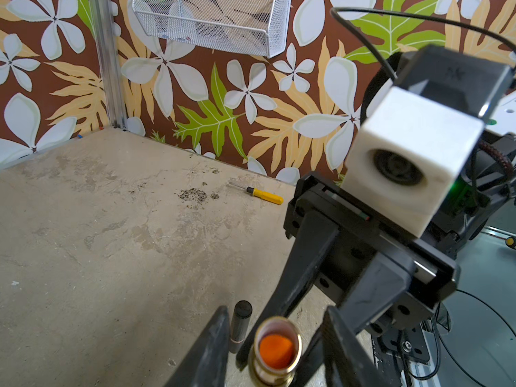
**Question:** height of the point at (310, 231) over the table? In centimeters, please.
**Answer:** 24.0 centimetres.

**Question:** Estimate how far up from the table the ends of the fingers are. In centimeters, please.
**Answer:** 23.2 centimetres.

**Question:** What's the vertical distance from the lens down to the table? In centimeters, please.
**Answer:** 32.5 centimetres.

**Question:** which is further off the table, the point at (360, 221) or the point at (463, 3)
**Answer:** The point at (463, 3).

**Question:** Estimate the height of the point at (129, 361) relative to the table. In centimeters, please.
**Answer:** 0.0 centimetres.

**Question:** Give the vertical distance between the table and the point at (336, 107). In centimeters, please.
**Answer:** 19.8 centimetres.

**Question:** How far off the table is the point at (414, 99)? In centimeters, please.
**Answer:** 31.6 centimetres.

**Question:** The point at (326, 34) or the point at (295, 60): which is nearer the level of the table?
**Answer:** The point at (295, 60).

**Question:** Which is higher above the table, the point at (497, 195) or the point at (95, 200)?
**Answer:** The point at (497, 195).

